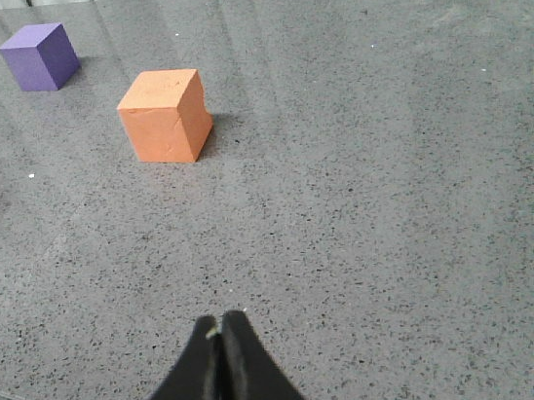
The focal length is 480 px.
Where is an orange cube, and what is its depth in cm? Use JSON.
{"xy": [165, 116], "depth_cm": 41.8}
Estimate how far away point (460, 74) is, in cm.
45.1
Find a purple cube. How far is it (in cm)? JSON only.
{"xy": [39, 54], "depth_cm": 58.0}
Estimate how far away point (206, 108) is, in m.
0.507
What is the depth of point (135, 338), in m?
0.328
